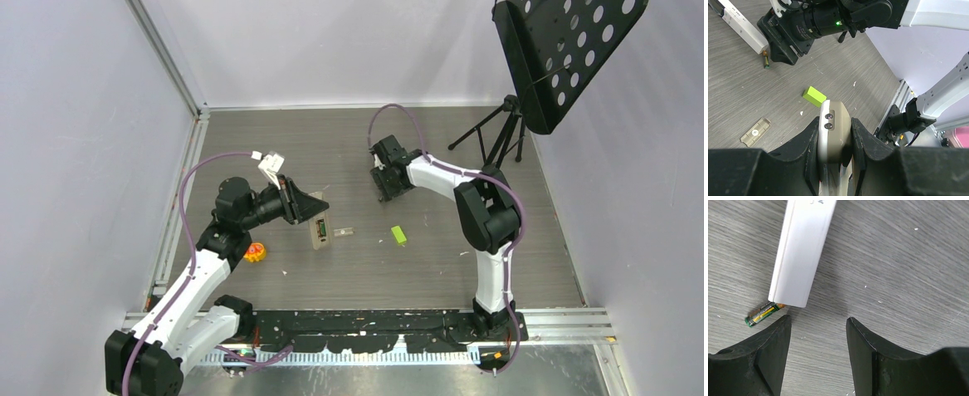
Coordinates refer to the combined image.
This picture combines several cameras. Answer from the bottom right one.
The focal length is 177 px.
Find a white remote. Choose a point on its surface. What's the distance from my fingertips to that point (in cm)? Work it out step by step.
Where the fingertips would meet: pixel (817, 318), depth: about 14.9 cm
White remote: pixel (804, 249), depth: about 10.0 cm
Ahead = object depth - fingertip depth = 10.0 - 14.9 = -4.9 cm
Right of the fingertips: about -0.6 cm
Down from the fingertips: about -4.5 cm
Distance = sqrt(ahead^2 + right^2 + down^2) = sqrt((-4.9)^2 + (-0.6)^2 + (-4.5)^2) = 6.7 cm
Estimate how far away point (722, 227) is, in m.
0.116
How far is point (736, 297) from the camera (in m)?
0.138
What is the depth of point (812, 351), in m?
0.172
